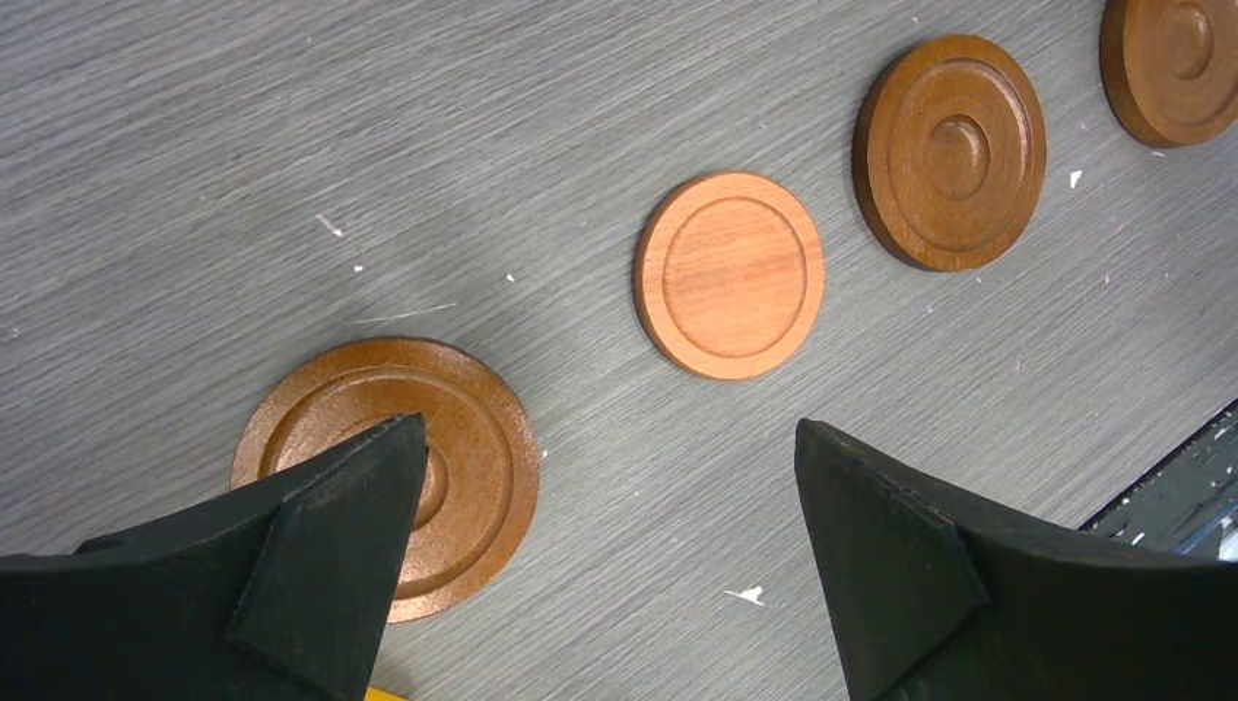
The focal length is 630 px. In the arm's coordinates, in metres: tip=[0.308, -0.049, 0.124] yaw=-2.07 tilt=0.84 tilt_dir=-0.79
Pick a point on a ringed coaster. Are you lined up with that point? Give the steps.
Ringed coaster: at (948, 164)
Spot straight below the gripper: (529, 377)
Offset right in the picture ≈ 0.202 m
Offset up in the picture ≈ 0.096 m
Picture right, in the arm's axes = (cos(yaw), sin(yaw)) = (cos(-2.07), sin(-2.07)) = (-0.479, -0.878)
Picture up, in the arm's axes = (-sin(yaw), cos(yaw)) = (0.878, -0.479)
Move = offset right × picture right + offset up × picture up = 0.202 × (-0.479, -0.878) + 0.096 × (0.878, -0.479) = (-0.012, -0.223) m
New position = tip + move = (0.308, -0.049) + (-0.012, -0.223) = (0.296, -0.272) m
Distance to move = √((-0.012)² + (-0.223)²) = 0.223 m
Lined up (within 0.02 m)? 0.223 ≥ 0.02, so no
